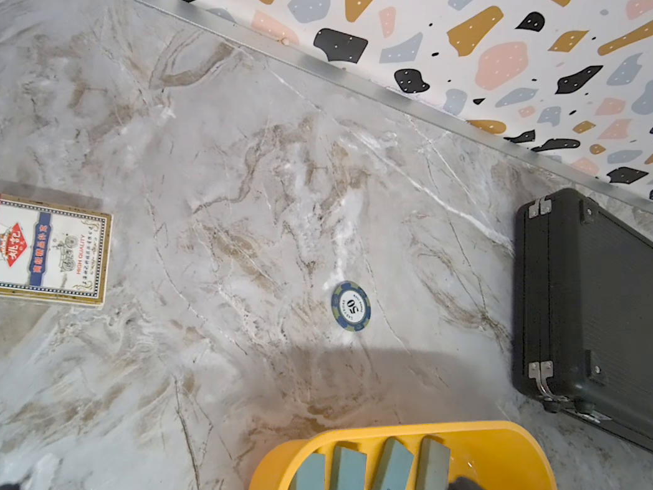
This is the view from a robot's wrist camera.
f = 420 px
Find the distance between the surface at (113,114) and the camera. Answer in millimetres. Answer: about 298mm
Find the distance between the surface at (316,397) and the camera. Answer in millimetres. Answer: about 332mm
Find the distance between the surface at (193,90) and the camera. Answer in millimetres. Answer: about 346mm
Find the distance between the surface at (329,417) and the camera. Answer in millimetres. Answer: about 333mm
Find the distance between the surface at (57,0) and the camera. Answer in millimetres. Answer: about 297mm
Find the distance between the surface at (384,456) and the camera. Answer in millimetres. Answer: about 341mm
